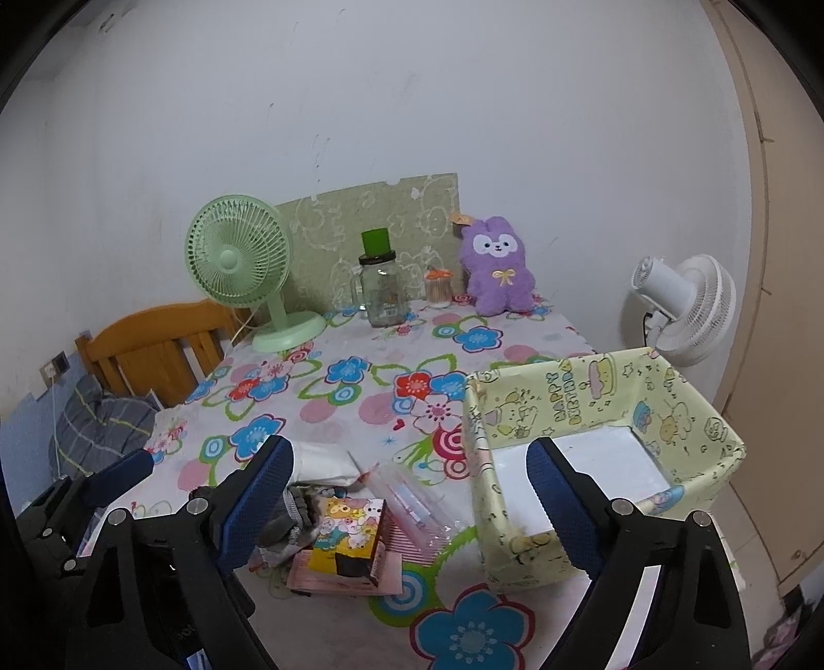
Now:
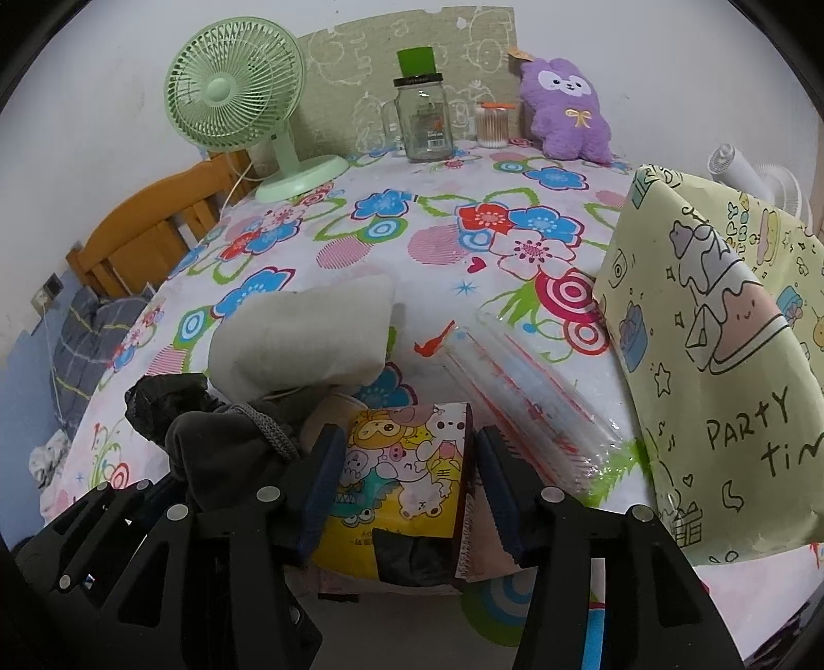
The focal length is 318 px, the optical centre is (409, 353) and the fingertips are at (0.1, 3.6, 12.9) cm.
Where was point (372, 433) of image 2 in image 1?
[336, 510]
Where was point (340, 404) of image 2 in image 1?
[322, 499]
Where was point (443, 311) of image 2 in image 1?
[373, 455]
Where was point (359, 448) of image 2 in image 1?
[330, 517]
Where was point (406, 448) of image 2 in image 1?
[352, 519]
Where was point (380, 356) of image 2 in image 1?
[337, 483]
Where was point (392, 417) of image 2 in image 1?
[347, 503]
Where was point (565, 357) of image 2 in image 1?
[440, 482]
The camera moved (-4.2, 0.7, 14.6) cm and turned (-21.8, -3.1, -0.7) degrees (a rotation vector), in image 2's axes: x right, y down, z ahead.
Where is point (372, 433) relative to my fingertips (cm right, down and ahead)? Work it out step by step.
Same point in image 1: (336, 510)
Lens distortion: too large to triangulate
Depth by eye ≈ 11.3 cm
Right of the camera = (x - centre x) · depth / focal length = (372 - 409) · 11.3 / 318 = -1.3 cm
Down from the camera = (y - centre y) · depth / focal length = (433 - 353) · 11.3 / 318 = 2.8 cm
From the fingertips = (right, down, depth) - fingertips = (-1.3, 2.8, 11.3) - (0.1, 3.6, 12.9) = (-1.4, -0.8, -1.6) cm
Between the fingers? maybe
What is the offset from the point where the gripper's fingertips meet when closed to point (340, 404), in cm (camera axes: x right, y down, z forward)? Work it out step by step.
Same point in image 1: (322, 499)
Lens distortion: too large to triangulate
Depth by eye ≈ 13.1 cm
Right of the camera = (x - centre x) · depth / focal length = (340 - 409) · 13.1 / 318 = -2.8 cm
Down from the camera = (y - centre y) · depth / focal length = (404 - 353) · 13.1 / 318 = 2.1 cm
From the fingertips = (right, down, depth) - fingertips = (-2.8, 2.1, 13.1) - (0.1, 3.6, 12.9) = (-2.9, -1.5, 0.2) cm
Between the fingers? maybe
